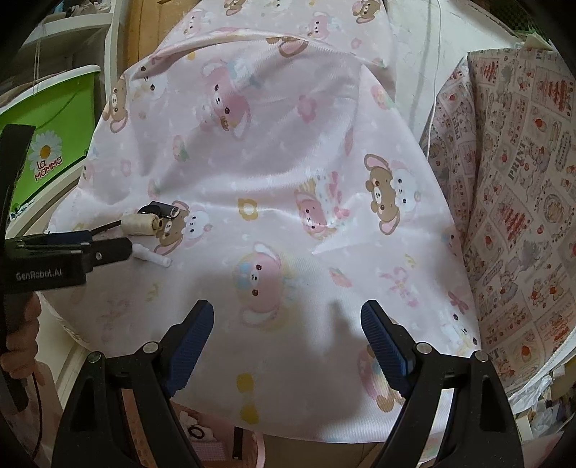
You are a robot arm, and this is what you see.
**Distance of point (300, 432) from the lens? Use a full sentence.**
The picture puts point (300, 432) at a depth of 0.10 m.

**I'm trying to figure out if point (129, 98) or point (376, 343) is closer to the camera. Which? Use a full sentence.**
Looking at point (129, 98) and point (376, 343), the camera sits closer to point (376, 343).

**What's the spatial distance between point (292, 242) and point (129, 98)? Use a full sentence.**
The actual distance between point (292, 242) and point (129, 98) is close to 0.28 m.

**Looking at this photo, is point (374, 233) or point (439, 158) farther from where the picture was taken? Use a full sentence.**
Looking at point (374, 233) and point (439, 158), the one further back is point (439, 158).

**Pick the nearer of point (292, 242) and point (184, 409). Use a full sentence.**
Out of point (292, 242) and point (184, 409), closest to the camera is point (184, 409).

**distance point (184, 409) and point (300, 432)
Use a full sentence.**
Point (184, 409) and point (300, 432) are 0.08 m apart.

